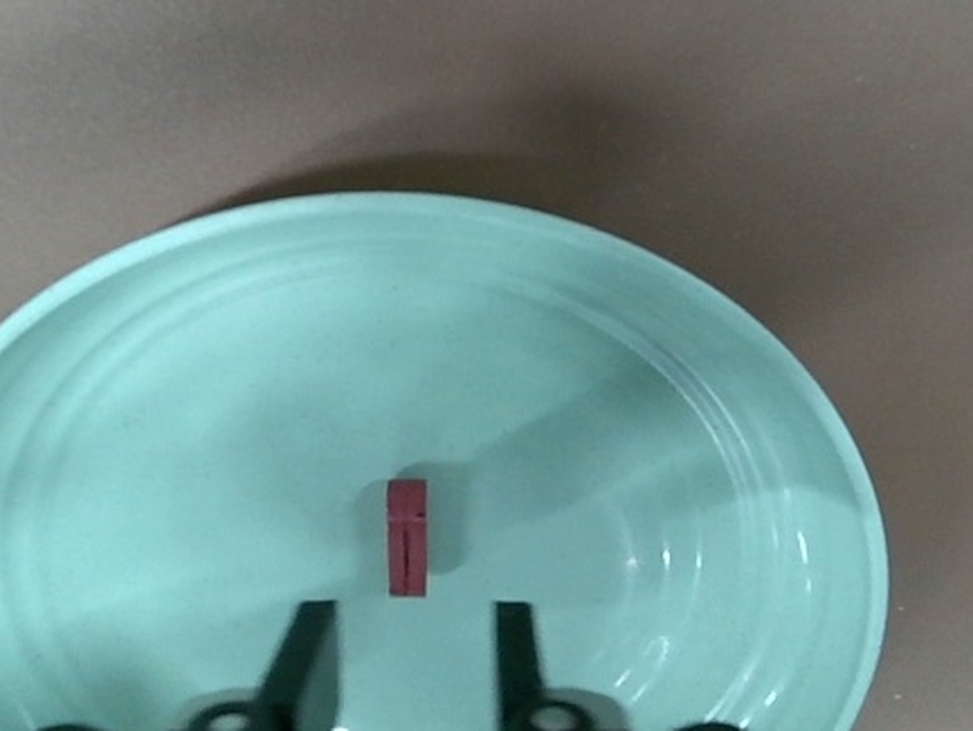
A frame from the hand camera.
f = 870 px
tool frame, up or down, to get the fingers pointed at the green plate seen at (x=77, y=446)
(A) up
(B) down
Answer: (A)
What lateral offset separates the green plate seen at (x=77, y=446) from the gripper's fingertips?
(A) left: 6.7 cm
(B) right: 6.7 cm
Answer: (A)
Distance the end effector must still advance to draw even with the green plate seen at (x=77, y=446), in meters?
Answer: 0.010 m
